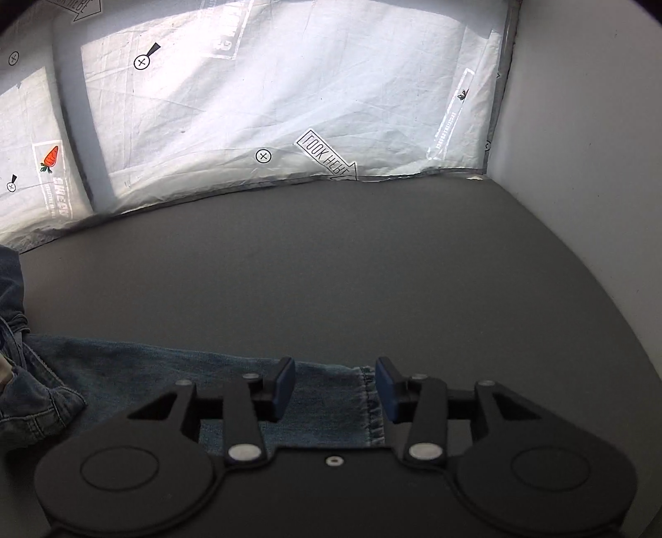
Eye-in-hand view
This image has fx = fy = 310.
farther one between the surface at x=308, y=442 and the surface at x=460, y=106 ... The surface at x=460, y=106.
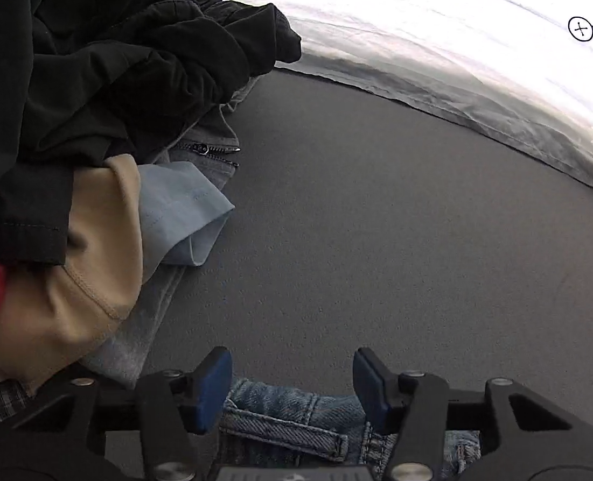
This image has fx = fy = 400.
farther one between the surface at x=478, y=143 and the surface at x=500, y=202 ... The surface at x=478, y=143.
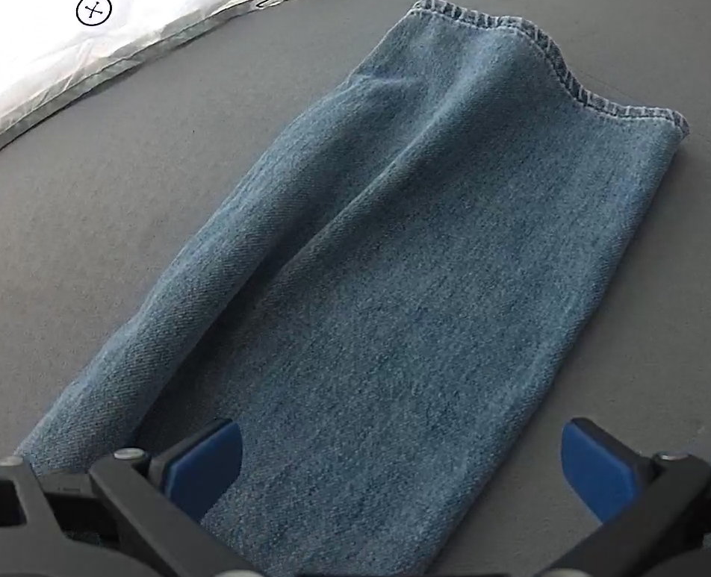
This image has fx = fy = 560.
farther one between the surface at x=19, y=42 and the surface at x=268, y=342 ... The surface at x=19, y=42.
